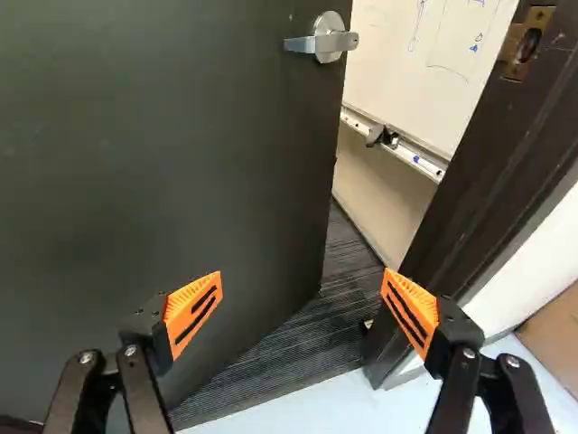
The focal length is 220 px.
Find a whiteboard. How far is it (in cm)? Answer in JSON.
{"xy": [420, 65], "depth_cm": 71.2}
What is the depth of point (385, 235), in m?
1.219
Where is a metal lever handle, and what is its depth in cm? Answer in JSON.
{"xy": [330, 40], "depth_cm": 37.1}
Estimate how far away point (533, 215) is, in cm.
26.1
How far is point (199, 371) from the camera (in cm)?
76.2
